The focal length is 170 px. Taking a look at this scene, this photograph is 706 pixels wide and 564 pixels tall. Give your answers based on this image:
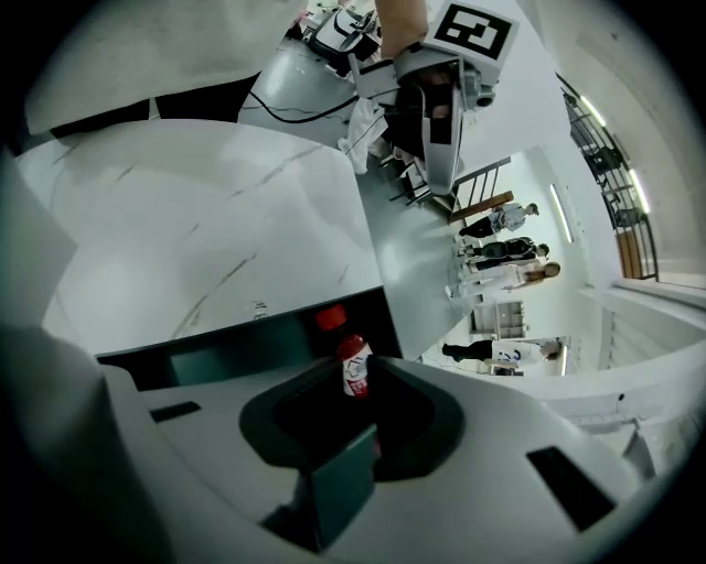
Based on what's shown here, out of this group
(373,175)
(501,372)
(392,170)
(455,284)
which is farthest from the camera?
(455,284)

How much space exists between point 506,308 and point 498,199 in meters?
2.576

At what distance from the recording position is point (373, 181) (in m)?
1.664

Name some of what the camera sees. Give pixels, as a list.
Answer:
- bottle (353, 369)

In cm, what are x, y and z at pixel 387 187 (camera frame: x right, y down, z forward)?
(37.1, -104.7, 181.3)

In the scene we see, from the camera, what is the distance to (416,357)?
1559mm

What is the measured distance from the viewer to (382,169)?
5.936ft

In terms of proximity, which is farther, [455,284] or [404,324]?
[455,284]

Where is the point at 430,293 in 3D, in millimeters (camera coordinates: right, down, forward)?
(927, 209, 1971)

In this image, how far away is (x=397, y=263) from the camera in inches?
64.49

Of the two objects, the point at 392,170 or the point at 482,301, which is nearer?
the point at 392,170

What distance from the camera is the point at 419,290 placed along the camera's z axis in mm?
1810

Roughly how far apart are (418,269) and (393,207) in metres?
0.769

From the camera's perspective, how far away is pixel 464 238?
3.427 meters

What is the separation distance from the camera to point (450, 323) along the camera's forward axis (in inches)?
87.98

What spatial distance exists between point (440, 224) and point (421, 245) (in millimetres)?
1009

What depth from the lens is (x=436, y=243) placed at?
2.352 metres

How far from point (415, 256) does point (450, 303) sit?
108.5 cm
